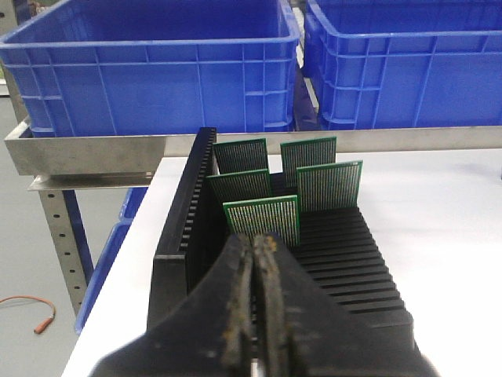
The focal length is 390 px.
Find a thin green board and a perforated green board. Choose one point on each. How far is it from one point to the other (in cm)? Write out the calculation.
Thin green board: at (311, 152), depth ≈ 40.6 cm
Perforated green board: at (328, 186), depth ≈ 37.2 cm
Difference in the image plane ≈ 3.6 cm
Depth difference = 40.6 - 37.2 = 3.4 cm
Straight-line distance = sqrt(difference in the image plane^2 + depth difference^2) = sqrt(3.6^2 + 3.4^2) = 5.0 cm
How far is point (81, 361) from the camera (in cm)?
29.6
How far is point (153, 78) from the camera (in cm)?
54.0
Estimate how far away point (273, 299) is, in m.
0.079
